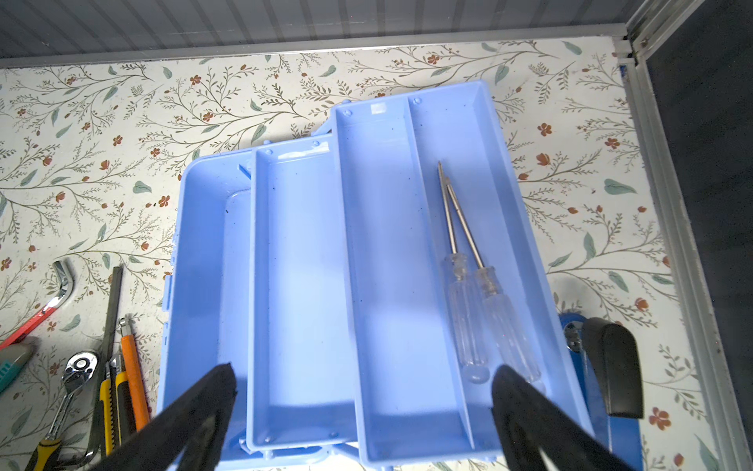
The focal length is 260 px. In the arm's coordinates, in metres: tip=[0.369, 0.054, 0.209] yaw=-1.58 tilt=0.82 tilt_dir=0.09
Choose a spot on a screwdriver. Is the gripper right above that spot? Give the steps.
Screwdriver: pixel (461, 296)
Going straight down, the gripper lands at: (374, 357)
Error right in the image ≈ 0.058 m
Error up in the image ≈ 0.035 m
Image right, in the arm's axes = (cos(yaw), sin(yaw)) = (cos(-1.58), sin(-1.58)) = (-0.009, -1.000)
Image up, in the arm's axes = (-sin(yaw), cos(yaw)) = (1.000, -0.009)
Move = error right × image right + error up × image up = 0.058 × (-0.009, -1.000) + 0.035 × (1.000, -0.009) = (0.034, -0.058) m
Target = tip + move = (0.369, 0.054) + (0.034, -0.058) = (0.403, -0.004) m
Distance to move = √(0.034² + (-0.058)²) = 0.067 m
Lined up (within 0.02 m)? 0.067 ≥ 0.02, so no
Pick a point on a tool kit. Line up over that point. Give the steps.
Tool kit: pixel (325, 288)
Going straight down, the gripper lands at: (374, 357)
Error right in the image ≈ -0.044 m
Error up in the image ≈ 0.049 m
Image right, in the arm's axes = (cos(yaw), sin(yaw)) = (cos(-1.58), sin(-1.58)) = (-0.009, -1.000)
Image up, in the arm's axes = (-sin(yaw), cos(yaw)) = (1.000, -0.009)
Move = error right × image right + error up × image up = -0.044 × (-0.009, -1.000) + 0.049 × (1.000, -0.009) = (0.049, 0.044) m
Target = tip + move = (0.369, 0.054) + (0.049, 0.044) = (0.418, 0.098) m
Distance to move = √(0.049² + 0.044²) = 0.066 m
Lined up already (within 0.02 m)? 0.066 ≥ 0.02, so no
